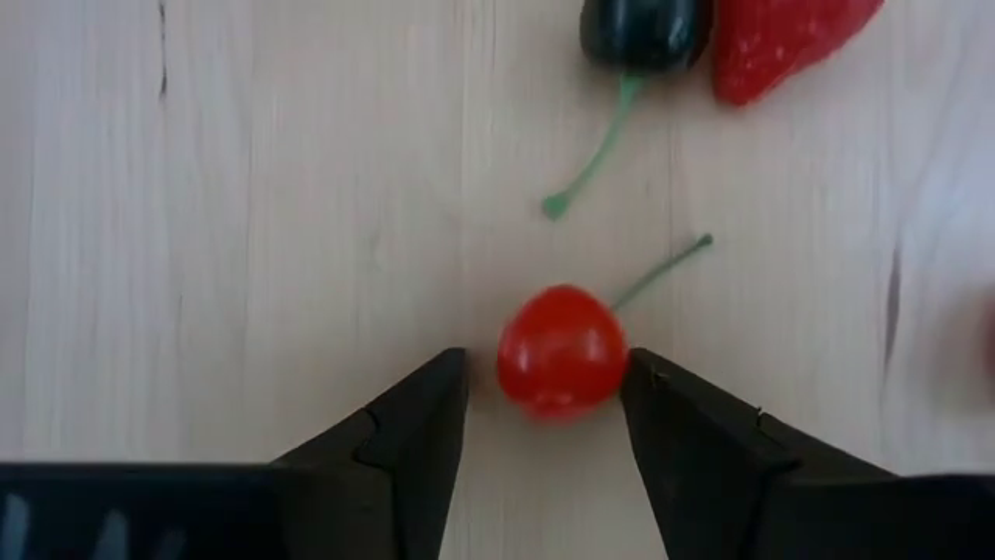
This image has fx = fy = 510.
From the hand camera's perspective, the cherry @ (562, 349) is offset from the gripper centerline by 1.2 cm up.
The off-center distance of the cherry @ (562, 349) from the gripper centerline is 0.1 cm to the right.
